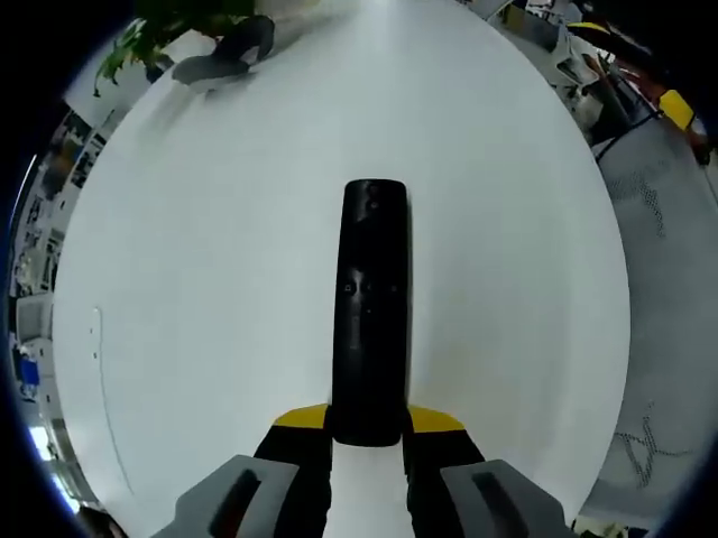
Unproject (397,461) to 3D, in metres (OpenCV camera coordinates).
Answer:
(0.017, 0.111, 0.122)

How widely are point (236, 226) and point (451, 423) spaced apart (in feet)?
0.594

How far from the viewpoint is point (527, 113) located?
0.547ft

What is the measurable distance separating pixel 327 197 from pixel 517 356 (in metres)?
0.167

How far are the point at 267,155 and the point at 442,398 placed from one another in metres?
0.222

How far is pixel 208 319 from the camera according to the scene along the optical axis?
141 millimetres

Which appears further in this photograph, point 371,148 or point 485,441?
point 371,148

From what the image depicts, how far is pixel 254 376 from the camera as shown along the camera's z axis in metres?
0.134

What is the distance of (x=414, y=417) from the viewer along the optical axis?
0.090 meters

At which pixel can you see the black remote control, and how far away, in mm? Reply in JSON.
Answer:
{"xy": [371, 307], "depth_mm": 116}

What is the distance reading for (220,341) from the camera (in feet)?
0.454

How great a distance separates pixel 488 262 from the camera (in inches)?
5.55

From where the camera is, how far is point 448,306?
5.41 inches

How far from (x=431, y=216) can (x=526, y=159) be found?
120 millimetres

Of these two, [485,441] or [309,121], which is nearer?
[485,441]

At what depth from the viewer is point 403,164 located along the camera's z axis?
6.10 inches

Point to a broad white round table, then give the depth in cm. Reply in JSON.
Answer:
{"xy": [203, 280], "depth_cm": 14.6}

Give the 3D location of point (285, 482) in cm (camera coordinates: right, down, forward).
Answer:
(-2.5, 5.6, 4.8)

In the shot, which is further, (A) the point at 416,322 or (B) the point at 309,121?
(B) the point at 309,121
